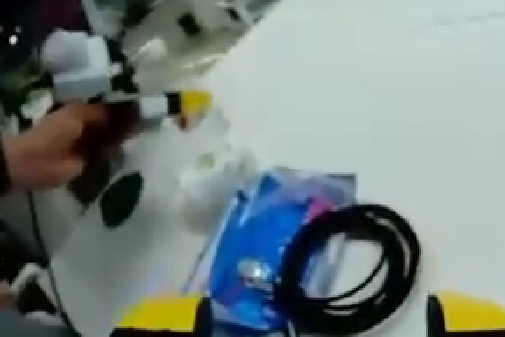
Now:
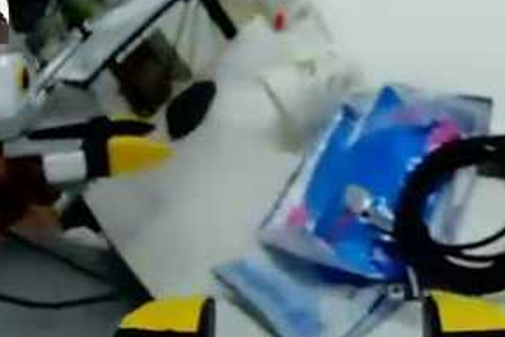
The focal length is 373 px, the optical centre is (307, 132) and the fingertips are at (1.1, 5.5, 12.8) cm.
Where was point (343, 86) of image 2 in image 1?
[238, 173]
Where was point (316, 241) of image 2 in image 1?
[215, 304]
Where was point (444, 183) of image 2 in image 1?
[318, 249]
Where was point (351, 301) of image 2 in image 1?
out of view
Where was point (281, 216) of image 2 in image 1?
[195, 285]
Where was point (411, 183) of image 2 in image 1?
[289, 252]
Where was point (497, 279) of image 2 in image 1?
[359, 323]
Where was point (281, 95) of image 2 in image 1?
[187, 187]
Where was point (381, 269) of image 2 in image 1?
[269, 322]
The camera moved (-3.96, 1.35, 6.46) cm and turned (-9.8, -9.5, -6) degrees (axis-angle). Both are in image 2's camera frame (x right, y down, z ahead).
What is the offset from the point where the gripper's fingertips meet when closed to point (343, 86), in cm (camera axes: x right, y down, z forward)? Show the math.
In image 1: (238, 173)
Lens distortion: small
With the camera's turn undone = (238, 173) rotated by (9.8, 9.5, 6) degrees = (300, 105)
Disparity in x = 300 - 343 = -43 px
Pixels from centre = 300 - 307 = -7 px
Depth = (focal length * move right - pixels from centre * move ahead) / disparity = (373 * (-3.96) - (-7) * 6.46) / (-43) = (-1477.08 - (-45.22)) / (-43) = -1431.86 / (-43) = 33.3 cm
Right of the camera = (x - centre x) * depth / focal length = (343 - 307) * 33.3 / 373 = 3.2 cm
Down from the camera = (y - centre y) * depth / focal length = (86 - 132) * 33.3 / 373 = -4.1 cm
From the fingertips = (right, down, depth) - fingertips = (3.2, -4.1, 33.3) - (1.1, 5.5, 12.8) = (2.1, -9.6, 20.5) cm
Is that point where the fingertips would close? no
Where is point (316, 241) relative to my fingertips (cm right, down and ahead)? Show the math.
In image 1: (215, 304)
Lens distortion: too large to triangulate
Depth ~ 20.2 cm
Right of the camera ~ 0.5 cm
Down from the camera ~ 6.1 cm
From the fingertips = (right, down, depth) - fingertips = (0.5, 6.1, 20.2) - (1.1, 5.5, 12.8) = (-0.6, 0.6, 7.4) cm
Is that point where the fingertips would close? no
